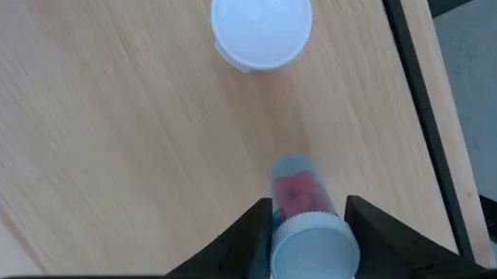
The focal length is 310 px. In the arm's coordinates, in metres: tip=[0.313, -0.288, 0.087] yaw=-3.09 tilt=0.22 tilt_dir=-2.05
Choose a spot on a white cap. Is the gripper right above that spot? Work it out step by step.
White cap: pixel (316, 250)
Spot straight below the gripper: (306, 209)
Error right in the image ≈ -0.002 m
Error up in the image ≈ -0.003 m
Image right, in the arm's axes = (cos(yaw), sin(yaw)) = (cos(-3.09), sin(-3.09)) = (-0.999, -0.052)
Image up, in the arm's axes = (-sin(yaw), cos(yaw)) = (0.052, -0.999)
Move = error right × image right + error up × image up = -0.002 × (-0.999, -0.052) + (-0.003) × (0.052, -0.999) = (0.002, 0.003) m
Target = tip + move = (0.313, -0.288) + (0.002, 0.003) = (0.315, -0.285) m
Distance to move = √(0.002² + 0.003²) = 0.004 m
Lined up (within 0.02 m)? 0.004 < 0.02, so yes
